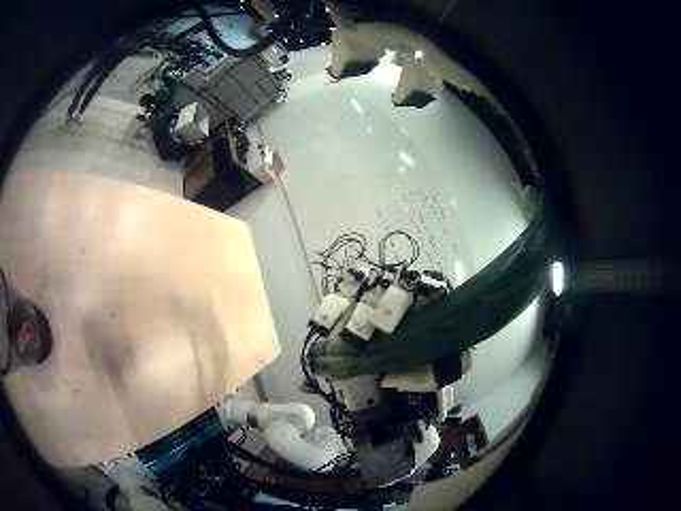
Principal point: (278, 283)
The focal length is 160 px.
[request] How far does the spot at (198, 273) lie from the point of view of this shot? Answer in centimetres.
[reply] 53.3 cm
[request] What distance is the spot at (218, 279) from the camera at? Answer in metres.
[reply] 0.605 m
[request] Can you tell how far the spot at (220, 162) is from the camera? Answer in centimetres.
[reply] 116.0 cm
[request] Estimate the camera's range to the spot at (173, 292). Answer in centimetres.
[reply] 43.1 cm
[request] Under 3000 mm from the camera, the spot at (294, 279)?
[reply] Yes
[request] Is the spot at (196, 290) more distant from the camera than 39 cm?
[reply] Yes
